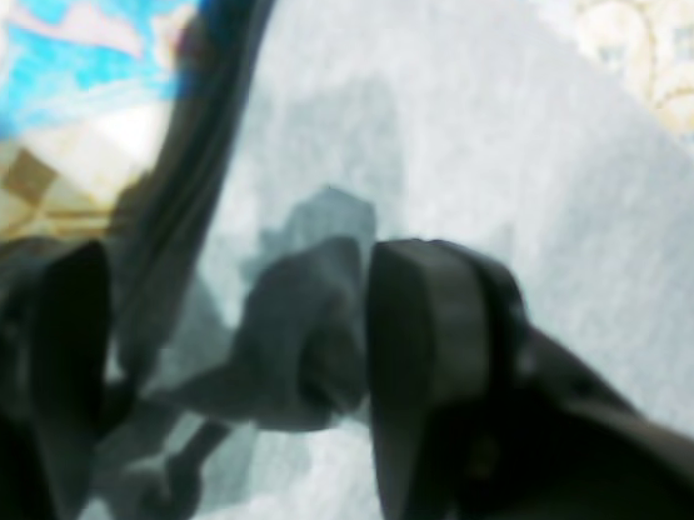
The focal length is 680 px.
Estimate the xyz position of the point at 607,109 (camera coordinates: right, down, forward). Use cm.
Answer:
(6.4, -3.7, 18.5)

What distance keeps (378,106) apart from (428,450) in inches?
3.31

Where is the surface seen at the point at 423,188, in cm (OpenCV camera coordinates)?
(1.6, -1.6, 15.7)

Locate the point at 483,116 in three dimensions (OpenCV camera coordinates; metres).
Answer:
(0.030, -0.032, 0.164)

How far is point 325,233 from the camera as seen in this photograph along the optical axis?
0.144 meters

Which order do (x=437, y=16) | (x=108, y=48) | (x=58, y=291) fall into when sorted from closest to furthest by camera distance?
(x=58, y=291) → (x=108, y=48) → (x=437, y=16)

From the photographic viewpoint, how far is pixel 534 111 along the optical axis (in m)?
0.172

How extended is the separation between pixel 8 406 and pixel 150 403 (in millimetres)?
51

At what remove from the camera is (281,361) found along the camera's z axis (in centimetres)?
14.0

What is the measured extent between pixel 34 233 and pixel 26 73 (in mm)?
26

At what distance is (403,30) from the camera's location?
14.9 cm

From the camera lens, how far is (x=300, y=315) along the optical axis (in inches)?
5.58

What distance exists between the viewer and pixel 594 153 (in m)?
0.184

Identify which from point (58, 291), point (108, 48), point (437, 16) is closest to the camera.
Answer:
point (58, 291)

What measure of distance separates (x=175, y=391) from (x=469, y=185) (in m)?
0.083

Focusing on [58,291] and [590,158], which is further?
[590,158]

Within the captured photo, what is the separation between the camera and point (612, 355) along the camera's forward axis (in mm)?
199

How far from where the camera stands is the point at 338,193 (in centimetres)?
14.5

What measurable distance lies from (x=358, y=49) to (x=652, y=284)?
11.4 cm

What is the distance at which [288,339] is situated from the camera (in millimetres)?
140

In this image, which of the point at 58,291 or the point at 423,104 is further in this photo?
the point at 423,104

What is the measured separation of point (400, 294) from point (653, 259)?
5.11 inches

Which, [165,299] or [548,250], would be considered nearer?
[165,299]
